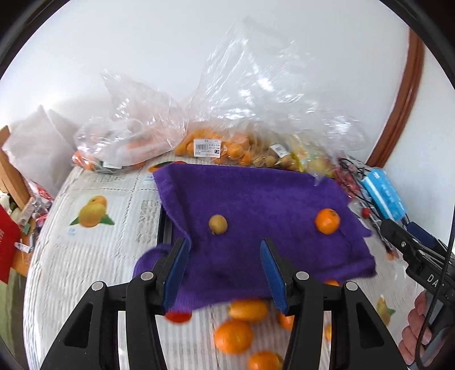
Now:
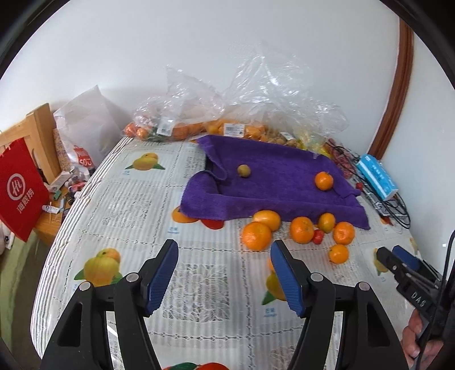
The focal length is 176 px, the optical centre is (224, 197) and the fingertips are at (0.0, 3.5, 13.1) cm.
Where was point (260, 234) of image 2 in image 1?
[238, 341]
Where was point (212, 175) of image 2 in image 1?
[167, 250]
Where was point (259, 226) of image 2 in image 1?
[236, 332]
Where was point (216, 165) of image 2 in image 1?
[176, 227]
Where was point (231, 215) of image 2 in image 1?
[201, 301]
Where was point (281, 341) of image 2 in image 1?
out of view
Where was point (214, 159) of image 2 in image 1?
[174, 213]
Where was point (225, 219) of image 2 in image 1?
[193, 308]
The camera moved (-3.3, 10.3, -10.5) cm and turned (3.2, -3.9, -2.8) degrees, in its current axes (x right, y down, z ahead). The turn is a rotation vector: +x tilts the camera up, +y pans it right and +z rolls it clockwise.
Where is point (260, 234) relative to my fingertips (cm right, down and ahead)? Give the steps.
Same point in image 1: (238, 341)
Lens distortion: too large to triangulate
Estimated depth ≈ 22.3 cm
Right of the camera ≈ 4.8 cm
Down from the camera ≈ 4.9 cm
From the fingertips = (right, down, depth) − fingertips = (4.8, 4.9, 22.3) − (0.0, 3.5, 13.1) = (4.8, 1.4, 9.2) cm
Would the fingertips close on that exact spot? no
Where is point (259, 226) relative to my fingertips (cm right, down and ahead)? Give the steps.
Same point in image 1: (236, 332)
Lens distortion: too large to triangulate
Estimated depth ≈ 23.1 cm
Right of the camera = (x − centre x) × depth ÷ focal length = (259 − 224) × 23.1 ÷ 176 = 4.6 cm
Down from the camera = (y − centre y) × depth ÷ focal length = (226 − 197) × 23.1 ÷ 176 = 3.8 cm
From the fingertips = (right, down, depth) − fingertips = (4.6, 3.8, 23.1) − (0.0, 3.5, 13.1) = (4.6, 0.3, 10.0) cm
Would the fingertips close on that exact spot? no
